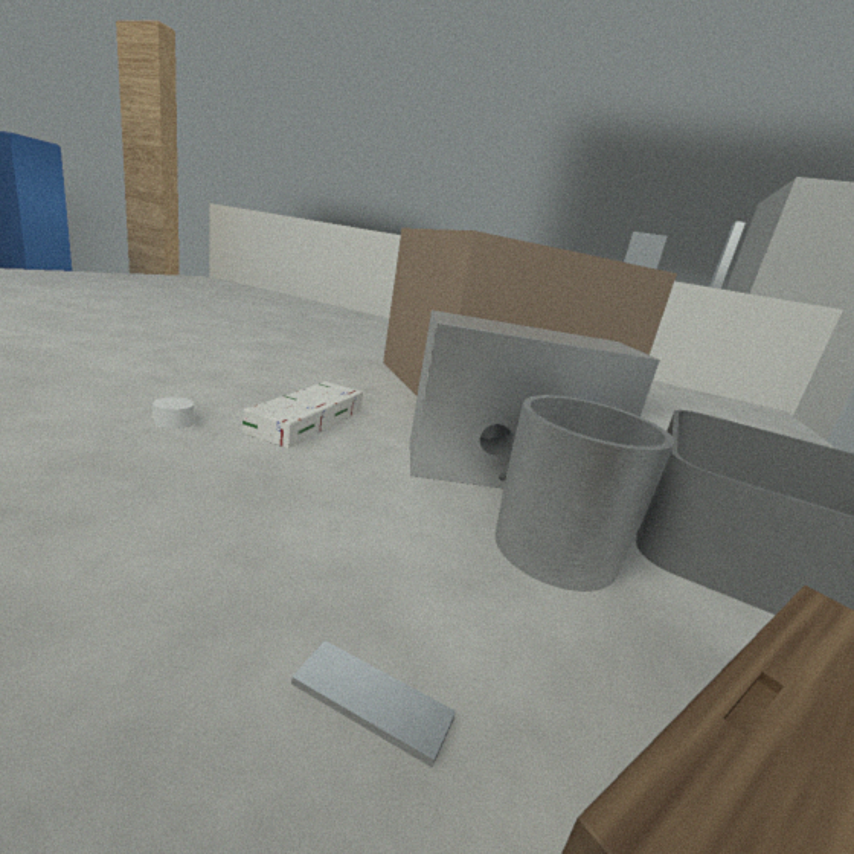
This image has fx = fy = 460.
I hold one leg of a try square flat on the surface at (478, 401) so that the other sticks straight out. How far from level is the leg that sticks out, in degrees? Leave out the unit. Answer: 0
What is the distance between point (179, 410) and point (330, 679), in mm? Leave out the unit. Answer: 280
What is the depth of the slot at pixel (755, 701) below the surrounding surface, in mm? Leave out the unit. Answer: 3
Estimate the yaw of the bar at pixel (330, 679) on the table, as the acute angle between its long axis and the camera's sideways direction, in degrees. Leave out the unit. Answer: 24
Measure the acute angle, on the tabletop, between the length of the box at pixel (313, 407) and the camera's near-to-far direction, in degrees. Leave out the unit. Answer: 17
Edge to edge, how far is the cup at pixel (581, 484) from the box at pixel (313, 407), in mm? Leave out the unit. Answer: 181
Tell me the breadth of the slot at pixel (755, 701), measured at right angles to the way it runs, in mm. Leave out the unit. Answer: 5
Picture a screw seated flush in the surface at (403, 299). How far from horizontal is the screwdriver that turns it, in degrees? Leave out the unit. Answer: 0
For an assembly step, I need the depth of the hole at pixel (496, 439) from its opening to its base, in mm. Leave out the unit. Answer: 35
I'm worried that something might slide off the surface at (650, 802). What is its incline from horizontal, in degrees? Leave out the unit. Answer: 0
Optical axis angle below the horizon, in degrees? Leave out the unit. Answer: 20
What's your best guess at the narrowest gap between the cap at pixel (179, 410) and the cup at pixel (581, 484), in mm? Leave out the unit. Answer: 269
